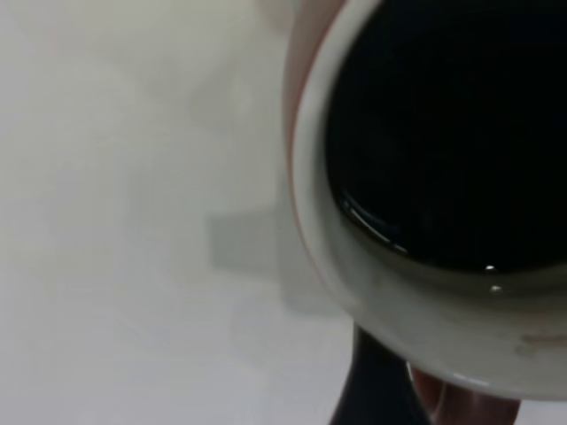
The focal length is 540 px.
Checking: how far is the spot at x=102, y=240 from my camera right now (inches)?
7.9
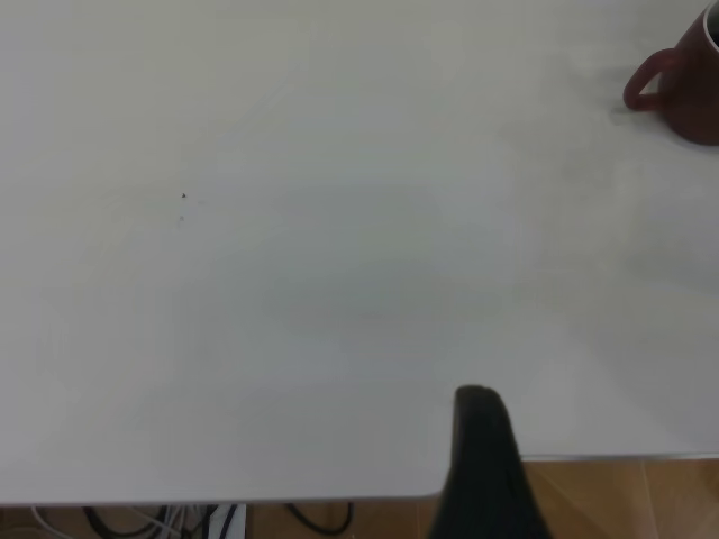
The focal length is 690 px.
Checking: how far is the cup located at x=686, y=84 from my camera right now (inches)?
20.5
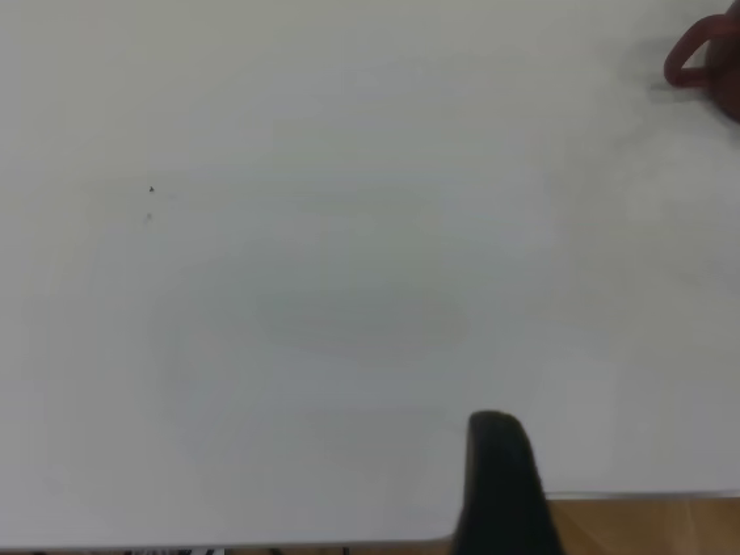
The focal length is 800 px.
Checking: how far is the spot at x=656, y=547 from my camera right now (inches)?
55.4
